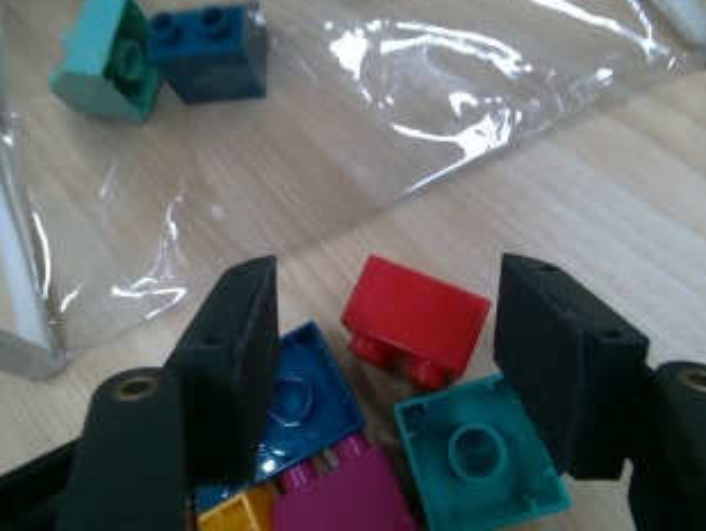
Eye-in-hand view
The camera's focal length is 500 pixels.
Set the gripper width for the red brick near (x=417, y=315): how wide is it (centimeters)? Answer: Something like 3.1 centimeters.
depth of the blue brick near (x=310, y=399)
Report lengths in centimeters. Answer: I'd estimate 13.3 centimeters.
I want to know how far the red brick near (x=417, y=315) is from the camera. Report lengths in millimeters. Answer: Estimated at 118 millimeters.
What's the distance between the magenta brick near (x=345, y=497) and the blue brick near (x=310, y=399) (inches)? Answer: About 1.0 inches, straight-line.
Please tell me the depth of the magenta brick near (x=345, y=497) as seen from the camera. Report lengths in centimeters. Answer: About 12.0 centimeters from the camera.
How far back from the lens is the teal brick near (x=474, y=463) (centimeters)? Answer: It's 12.0 centimeters away.
